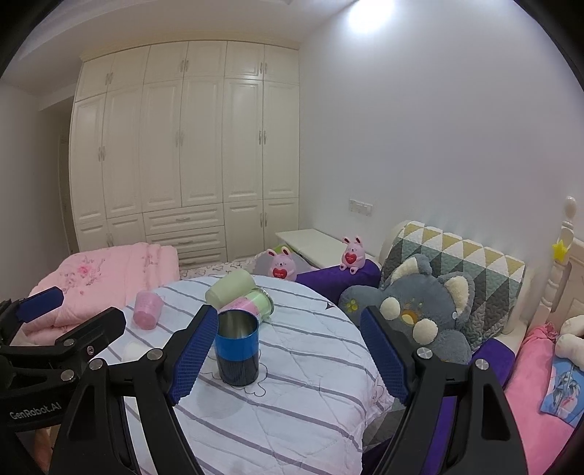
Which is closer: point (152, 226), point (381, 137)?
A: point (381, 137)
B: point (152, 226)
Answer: A
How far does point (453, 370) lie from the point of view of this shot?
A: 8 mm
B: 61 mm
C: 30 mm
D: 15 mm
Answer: B
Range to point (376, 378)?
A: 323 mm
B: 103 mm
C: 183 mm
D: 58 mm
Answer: A
